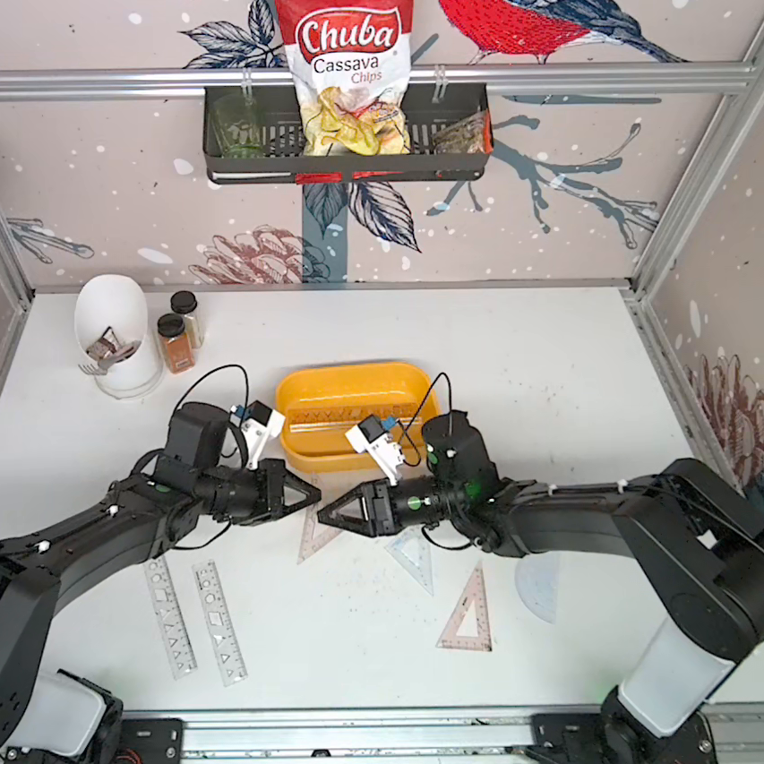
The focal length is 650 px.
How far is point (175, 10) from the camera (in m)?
0.898
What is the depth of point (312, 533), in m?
0.819
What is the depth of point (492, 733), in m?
0.776
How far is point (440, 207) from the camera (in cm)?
117.7
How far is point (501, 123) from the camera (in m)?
1.051
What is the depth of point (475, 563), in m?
0.892
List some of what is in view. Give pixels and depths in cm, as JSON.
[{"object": "pink right-angle set square", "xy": [473, 596], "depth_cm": 86.2}, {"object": "white egg-shaped container", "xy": [115, 332], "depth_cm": 108.2}, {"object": "brown spice bottle", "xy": [176, 342], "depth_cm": 105.3}, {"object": "red Chuba cassava chips bag", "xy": [347, 38], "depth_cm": 81.9}, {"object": "short clear stencil ruler", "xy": [226, 648], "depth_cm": 82.4}]
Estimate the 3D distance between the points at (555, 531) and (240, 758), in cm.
45.6
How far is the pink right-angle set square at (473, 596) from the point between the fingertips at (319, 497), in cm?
24.8
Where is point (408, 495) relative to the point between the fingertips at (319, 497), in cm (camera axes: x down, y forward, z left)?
-1.4, -5.1, -10.7
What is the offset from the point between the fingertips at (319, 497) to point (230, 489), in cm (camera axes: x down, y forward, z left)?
-3.0, -8.6, 10.5
